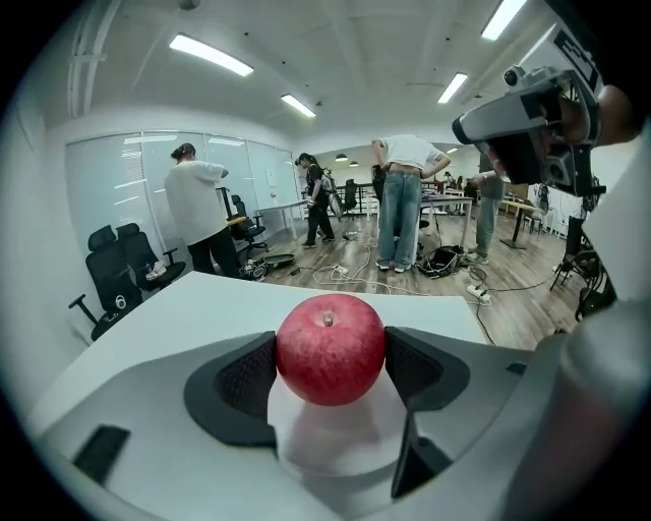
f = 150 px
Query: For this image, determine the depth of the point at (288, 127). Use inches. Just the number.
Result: 146.5
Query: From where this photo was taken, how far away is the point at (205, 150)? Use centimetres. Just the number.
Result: 177.9
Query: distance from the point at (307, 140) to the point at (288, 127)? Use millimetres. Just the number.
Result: 750
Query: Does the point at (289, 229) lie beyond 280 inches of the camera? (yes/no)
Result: No
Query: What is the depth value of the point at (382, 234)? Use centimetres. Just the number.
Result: 152.0
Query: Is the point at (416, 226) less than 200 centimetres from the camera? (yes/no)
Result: Yes
